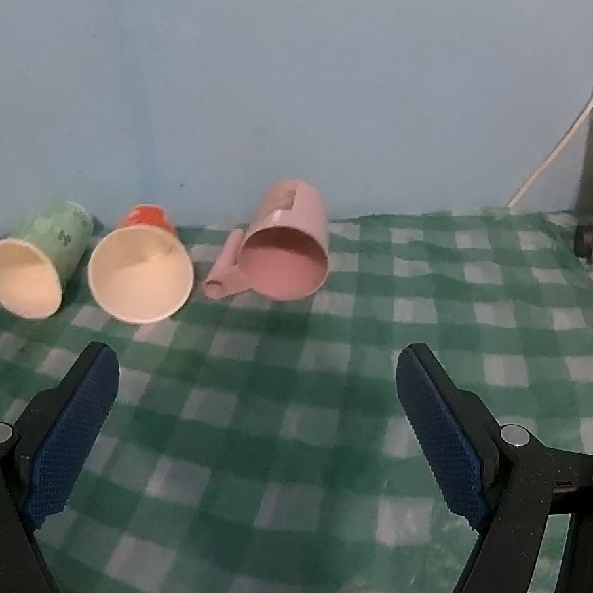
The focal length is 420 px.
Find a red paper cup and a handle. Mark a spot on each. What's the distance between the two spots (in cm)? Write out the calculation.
Red paper cup: pixel (140, 269), depth ≈ 37.7 cm
Handle: pixel (227, 264), depth ≈ 38.0 cm
Offset across the image ≈ 8.1 cm
Depth offset = 38.0 - 37.7 = 0.3 cm
Straight-line distance = √(offset across the image² + depth offset²) = √(8.1² + 0.3²) = 8.1 cm
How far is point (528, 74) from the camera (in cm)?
34.1
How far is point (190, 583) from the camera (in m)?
0.164
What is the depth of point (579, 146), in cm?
36.5
